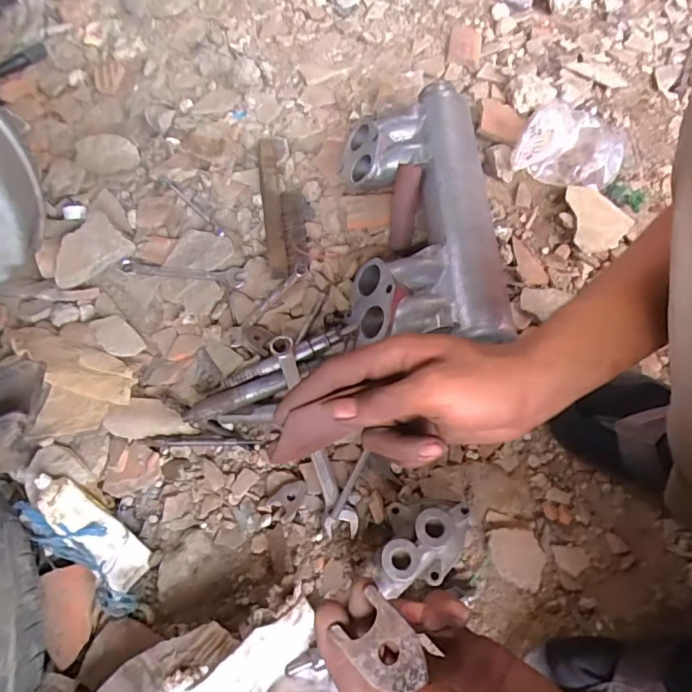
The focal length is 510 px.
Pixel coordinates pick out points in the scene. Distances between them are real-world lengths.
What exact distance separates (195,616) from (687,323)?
1.453 ft

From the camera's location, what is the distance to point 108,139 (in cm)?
69.6

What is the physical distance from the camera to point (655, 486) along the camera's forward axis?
455 millimetres

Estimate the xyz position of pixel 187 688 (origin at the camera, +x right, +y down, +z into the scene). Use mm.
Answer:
(-109, 237, 350)

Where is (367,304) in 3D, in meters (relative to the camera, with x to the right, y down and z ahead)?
(0.024, -0.045, 0.551)

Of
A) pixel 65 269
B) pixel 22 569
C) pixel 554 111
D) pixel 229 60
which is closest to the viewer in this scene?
pixel 22 569

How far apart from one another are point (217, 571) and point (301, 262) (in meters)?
0.340

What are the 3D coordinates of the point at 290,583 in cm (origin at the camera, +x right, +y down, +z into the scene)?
(-4.6, 19.7, 41.9)

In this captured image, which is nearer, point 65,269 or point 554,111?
point 65,269

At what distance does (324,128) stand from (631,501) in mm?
611

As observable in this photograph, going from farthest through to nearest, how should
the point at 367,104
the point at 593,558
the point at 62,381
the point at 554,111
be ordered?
the point at 367,104
the point at 554,111
the point at 62,381
the point at 593,558

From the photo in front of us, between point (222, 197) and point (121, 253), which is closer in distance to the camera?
point (121, 253)

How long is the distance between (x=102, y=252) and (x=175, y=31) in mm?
520

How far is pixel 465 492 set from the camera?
1.614ft

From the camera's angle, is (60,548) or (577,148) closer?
(60,548)

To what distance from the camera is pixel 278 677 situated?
1.315ft

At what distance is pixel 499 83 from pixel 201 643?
81.2 cm

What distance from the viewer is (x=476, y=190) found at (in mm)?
577

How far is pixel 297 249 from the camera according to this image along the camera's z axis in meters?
0.595

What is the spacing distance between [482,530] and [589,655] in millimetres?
123

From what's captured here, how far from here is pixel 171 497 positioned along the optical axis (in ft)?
1.612

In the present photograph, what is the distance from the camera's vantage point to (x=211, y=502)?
496mm

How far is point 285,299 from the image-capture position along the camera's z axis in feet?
1.941
